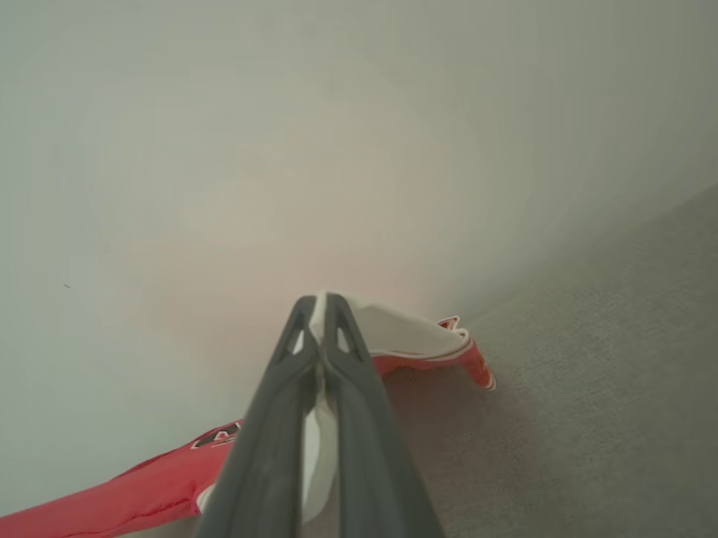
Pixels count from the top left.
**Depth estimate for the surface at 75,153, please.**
Its depth is about 36.5 centimeters.

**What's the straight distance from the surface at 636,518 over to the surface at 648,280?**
It's about 16.1 centimeters.

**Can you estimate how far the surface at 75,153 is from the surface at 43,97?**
The distance is about 5.7 centimeters.

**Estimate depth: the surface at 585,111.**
36.5 centimeters from the camera.

